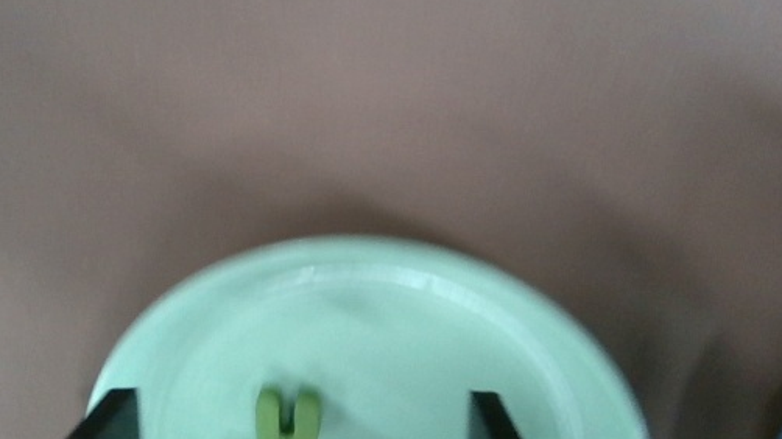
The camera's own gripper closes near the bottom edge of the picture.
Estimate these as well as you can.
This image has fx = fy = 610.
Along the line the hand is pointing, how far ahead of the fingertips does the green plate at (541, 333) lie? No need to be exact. 3 centimetres or so.
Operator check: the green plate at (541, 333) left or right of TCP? Pretty sure it's right.
